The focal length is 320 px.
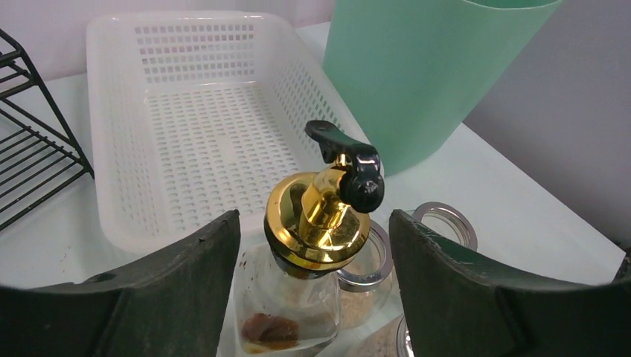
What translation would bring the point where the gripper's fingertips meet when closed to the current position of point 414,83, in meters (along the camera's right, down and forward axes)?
(0.103, -0.119, 0.187)

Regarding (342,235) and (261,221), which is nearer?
(342,235)

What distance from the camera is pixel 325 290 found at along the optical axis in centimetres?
14.1

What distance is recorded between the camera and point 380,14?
1.028 ft

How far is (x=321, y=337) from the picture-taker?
0.154 metres

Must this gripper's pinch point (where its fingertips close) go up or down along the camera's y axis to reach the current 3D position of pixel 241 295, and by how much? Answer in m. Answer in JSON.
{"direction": "down", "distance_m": 0.037}

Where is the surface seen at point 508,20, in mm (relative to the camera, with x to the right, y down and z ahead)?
(168, -140, 279)

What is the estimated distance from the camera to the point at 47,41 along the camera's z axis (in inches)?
17.02

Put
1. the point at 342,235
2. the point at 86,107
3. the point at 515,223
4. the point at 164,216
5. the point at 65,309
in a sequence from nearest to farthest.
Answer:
the point at 65,309 < the point at 342,235 < the point at 164,216 < the point at 86,107 < the point at 515,223

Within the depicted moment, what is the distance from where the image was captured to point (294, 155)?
461mm

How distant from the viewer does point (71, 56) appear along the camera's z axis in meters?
0.462

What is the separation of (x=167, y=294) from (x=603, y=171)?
2.195ft

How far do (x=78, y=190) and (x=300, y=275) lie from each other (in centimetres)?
36.9

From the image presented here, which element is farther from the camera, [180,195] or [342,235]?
[180,195]

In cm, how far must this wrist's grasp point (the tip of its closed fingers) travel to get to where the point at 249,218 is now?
13.7

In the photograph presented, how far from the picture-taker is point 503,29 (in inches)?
11.28

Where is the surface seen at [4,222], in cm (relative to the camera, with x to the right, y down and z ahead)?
(-32.0, 4.4, 32.4)

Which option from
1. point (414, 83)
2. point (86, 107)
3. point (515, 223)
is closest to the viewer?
point (414, 83)

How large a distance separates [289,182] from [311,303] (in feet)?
0.203

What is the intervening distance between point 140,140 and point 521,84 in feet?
1.987

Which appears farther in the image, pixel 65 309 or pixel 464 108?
pixel 464 108

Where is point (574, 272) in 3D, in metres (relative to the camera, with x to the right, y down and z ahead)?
(0.361, 0.132, 0.446)

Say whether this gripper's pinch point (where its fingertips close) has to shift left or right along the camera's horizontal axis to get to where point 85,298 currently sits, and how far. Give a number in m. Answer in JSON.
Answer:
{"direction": "left", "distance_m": 0.036}

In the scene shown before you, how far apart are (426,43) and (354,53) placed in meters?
0.090

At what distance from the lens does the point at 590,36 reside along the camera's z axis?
1.515 feet

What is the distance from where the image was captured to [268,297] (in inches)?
5.49

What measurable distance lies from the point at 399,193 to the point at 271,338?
35.3cm
